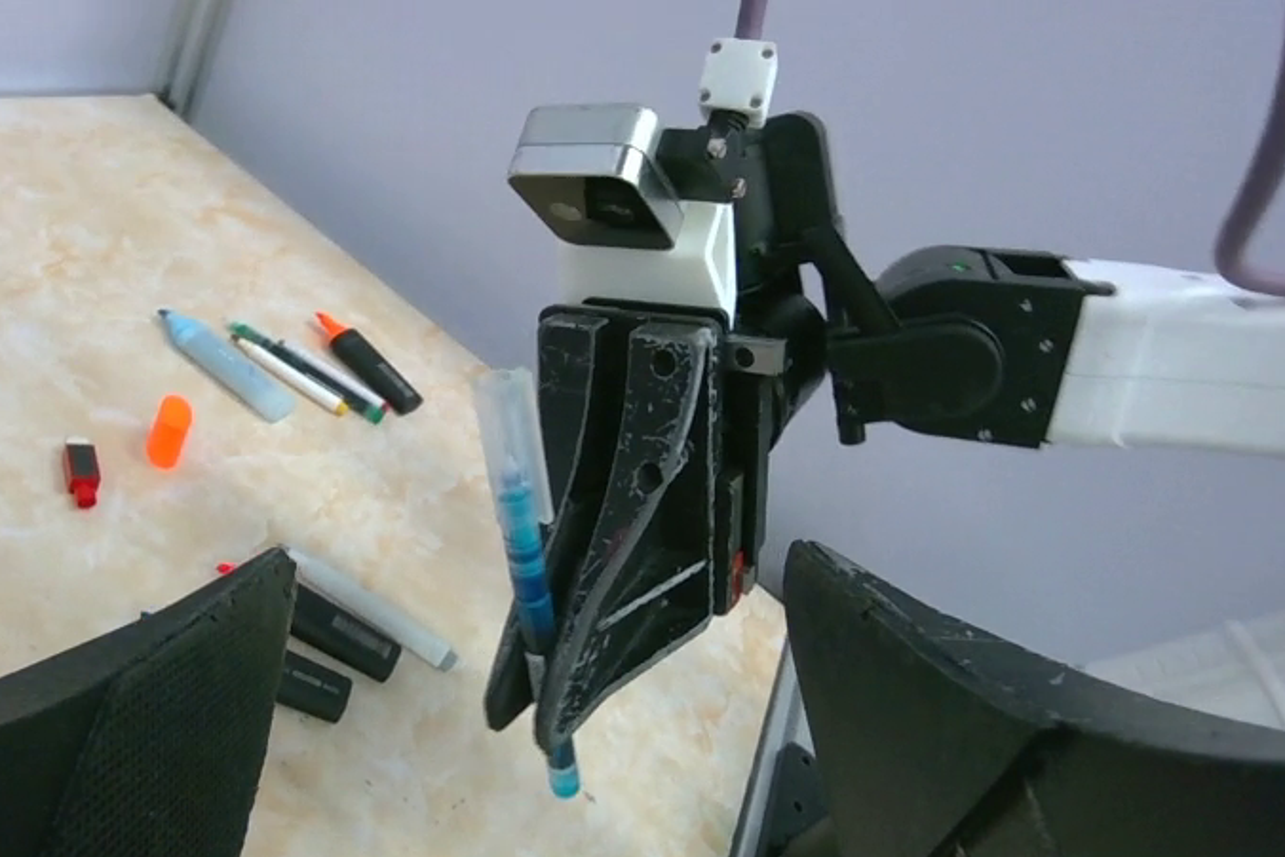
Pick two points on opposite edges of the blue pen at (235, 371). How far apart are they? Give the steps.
Real size ≈ 10.5 cm
Edge pixels: (158, 310), (287, 413)
Size in the image = √((287 − 158)² + (413 − 310)²) = 165 px
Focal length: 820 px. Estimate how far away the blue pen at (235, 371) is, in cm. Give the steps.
Distance from the camera = focal length × real size / size in the image = 820 × 10.5 / 165 = 52.2 cm
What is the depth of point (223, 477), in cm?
45.5
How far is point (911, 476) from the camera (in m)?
0.657
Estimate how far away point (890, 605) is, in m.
0.109
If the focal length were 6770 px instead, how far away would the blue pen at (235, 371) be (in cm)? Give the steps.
Distance from the camera = focal length × real size / size in the image = 6770 × 10.5 / 165 = 430.8 cm
